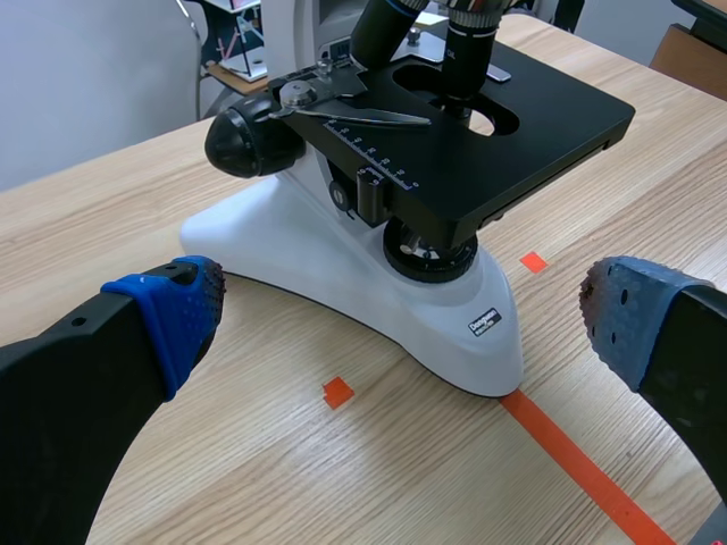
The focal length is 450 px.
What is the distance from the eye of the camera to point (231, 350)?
0.340 metres

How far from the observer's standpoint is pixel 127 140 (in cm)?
129.1

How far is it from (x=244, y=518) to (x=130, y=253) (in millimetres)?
259

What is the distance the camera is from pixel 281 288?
0.377 meters

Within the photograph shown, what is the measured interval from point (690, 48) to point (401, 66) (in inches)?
37.66

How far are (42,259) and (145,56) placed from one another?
3.737 feet

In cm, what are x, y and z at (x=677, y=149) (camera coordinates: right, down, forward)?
(35.8, -15.2, 51.1)

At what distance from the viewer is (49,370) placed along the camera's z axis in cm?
6.6

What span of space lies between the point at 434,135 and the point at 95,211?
38.1cm

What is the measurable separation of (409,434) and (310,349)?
0.319ft

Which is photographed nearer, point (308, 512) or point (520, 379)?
point (308, 512)

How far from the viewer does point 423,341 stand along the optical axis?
0.295 meters

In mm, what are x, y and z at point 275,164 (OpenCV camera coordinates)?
(-58, -73, 279)

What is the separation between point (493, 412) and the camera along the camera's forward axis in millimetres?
311

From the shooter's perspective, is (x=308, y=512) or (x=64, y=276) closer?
(x=308, y=512)

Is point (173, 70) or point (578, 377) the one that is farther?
point (173, 70)

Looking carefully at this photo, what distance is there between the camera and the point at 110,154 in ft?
1.628

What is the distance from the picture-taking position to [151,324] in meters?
0.089

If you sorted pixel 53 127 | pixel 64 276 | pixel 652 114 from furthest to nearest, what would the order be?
pixel 53 127 → pixel 652 114 → pixel 64 276

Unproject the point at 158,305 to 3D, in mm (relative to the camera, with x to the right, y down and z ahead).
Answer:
(-42, 5, 90)

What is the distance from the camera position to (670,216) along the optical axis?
440 mm

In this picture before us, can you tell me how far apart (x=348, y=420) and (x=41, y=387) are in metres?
0.258

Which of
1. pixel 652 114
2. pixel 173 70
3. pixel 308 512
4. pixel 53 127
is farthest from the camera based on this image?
pixel 173 70
